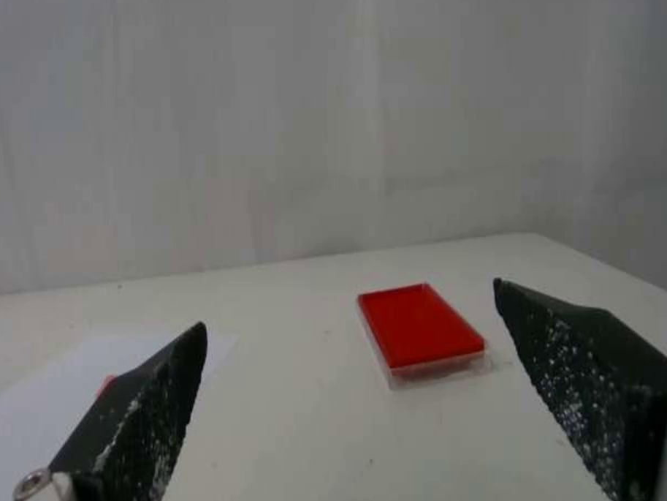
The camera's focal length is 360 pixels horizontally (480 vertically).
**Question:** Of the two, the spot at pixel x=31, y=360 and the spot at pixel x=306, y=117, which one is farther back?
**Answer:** spot at pixel x=306, y=117

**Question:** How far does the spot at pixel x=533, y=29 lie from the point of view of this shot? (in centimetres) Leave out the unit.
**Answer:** 53.4

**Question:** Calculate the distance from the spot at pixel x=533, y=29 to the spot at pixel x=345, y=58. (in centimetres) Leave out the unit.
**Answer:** 28.4

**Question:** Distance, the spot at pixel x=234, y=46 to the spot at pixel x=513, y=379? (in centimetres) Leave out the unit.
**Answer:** 49.3

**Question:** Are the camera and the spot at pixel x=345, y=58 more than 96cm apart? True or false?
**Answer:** false

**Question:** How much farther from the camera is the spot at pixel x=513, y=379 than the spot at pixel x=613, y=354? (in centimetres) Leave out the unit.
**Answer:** 22.5

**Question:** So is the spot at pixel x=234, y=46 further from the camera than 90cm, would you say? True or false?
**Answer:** false

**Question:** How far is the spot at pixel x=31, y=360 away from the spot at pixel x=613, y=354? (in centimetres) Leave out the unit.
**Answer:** 51.7

